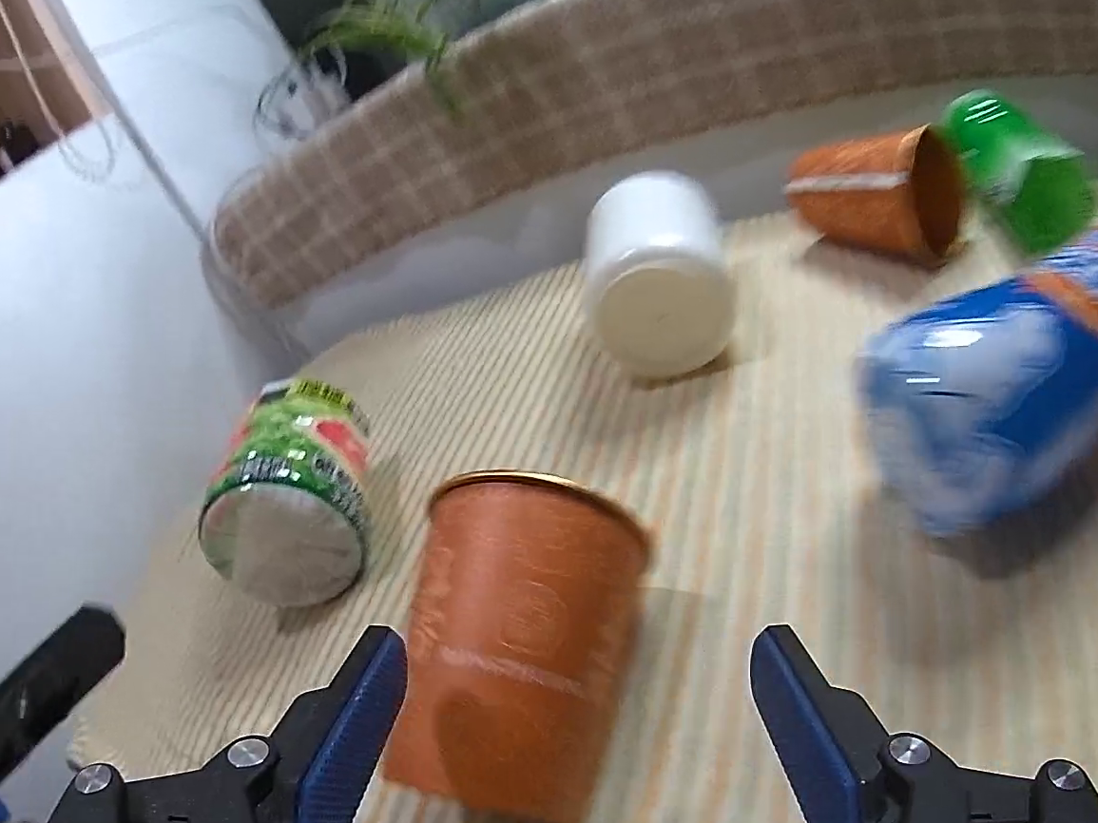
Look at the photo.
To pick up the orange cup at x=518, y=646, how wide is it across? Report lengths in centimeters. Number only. 5.8
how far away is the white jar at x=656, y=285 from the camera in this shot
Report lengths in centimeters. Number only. 23.0
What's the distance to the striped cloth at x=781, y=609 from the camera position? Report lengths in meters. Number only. 0.168
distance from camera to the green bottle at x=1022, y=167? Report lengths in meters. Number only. 0.187
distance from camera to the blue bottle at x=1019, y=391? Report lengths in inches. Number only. 4.4
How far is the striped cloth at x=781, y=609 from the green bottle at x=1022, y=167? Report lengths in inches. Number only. 9.5
